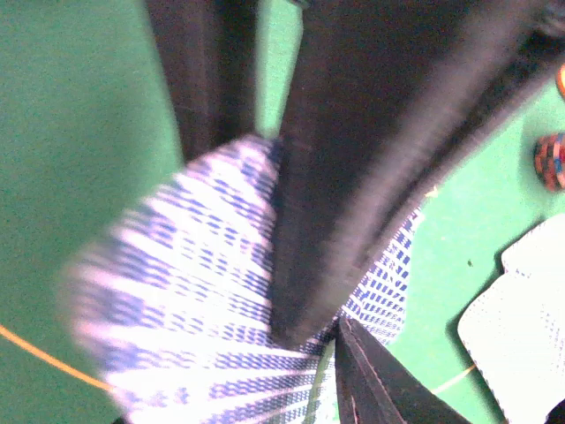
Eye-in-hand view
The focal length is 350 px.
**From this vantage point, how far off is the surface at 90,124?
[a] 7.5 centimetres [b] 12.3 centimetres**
b

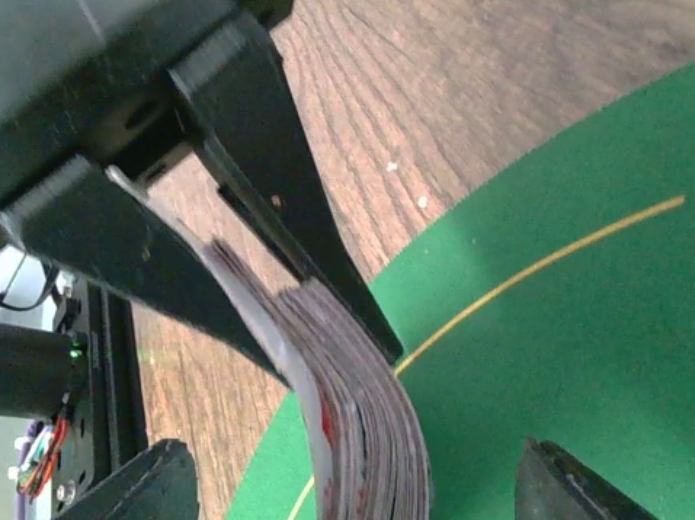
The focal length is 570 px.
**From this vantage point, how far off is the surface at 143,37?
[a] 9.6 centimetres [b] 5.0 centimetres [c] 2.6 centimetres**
a

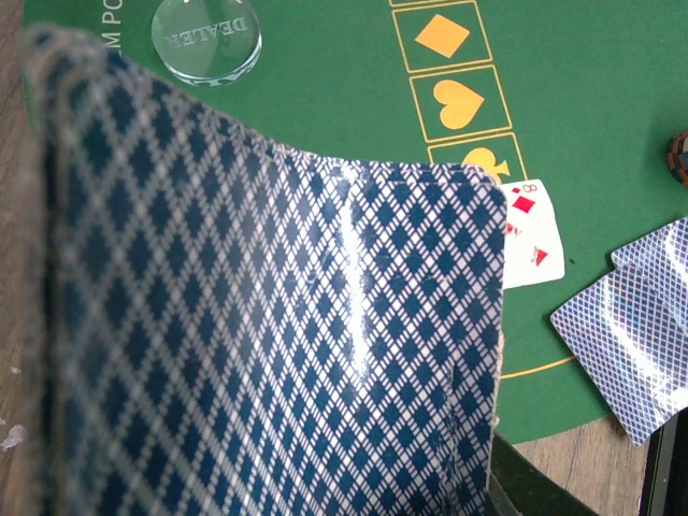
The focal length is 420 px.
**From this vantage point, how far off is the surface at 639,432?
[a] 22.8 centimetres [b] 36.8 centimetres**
a

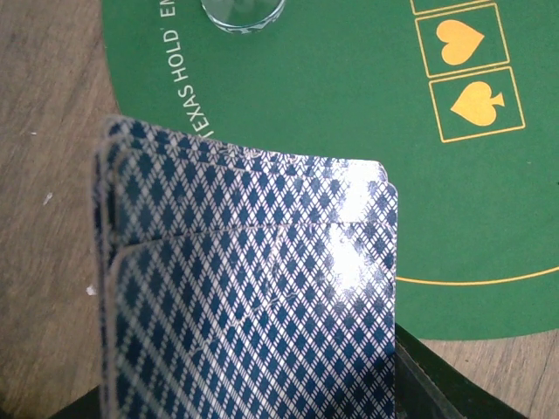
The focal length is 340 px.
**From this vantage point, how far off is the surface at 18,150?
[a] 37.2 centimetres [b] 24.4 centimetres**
b

